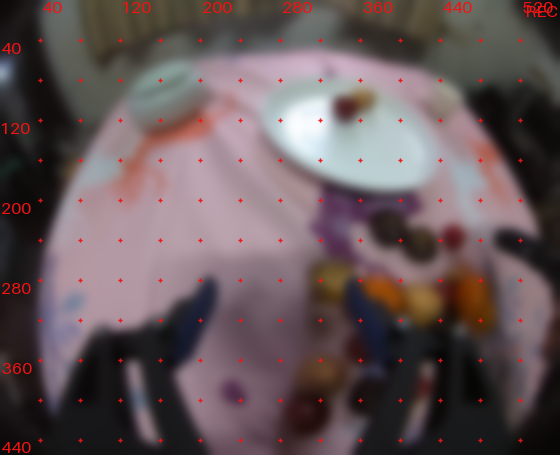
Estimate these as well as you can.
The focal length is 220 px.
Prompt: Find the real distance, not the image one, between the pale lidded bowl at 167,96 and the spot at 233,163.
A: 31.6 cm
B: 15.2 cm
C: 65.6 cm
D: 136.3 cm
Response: B

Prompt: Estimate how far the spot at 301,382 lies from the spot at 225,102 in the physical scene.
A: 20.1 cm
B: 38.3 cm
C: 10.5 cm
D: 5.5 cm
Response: B

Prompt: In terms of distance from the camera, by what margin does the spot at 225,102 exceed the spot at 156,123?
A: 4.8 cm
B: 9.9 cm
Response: A

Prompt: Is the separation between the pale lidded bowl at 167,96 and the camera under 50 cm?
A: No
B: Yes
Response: B

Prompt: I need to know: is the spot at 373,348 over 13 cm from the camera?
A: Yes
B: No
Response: B

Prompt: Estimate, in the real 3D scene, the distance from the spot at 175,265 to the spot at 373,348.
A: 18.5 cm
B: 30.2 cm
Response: A

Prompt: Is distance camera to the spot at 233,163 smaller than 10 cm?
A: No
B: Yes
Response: A

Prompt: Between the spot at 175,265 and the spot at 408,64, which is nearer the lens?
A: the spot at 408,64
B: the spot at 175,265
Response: B

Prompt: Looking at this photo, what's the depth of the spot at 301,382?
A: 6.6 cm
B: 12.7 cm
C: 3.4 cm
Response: B

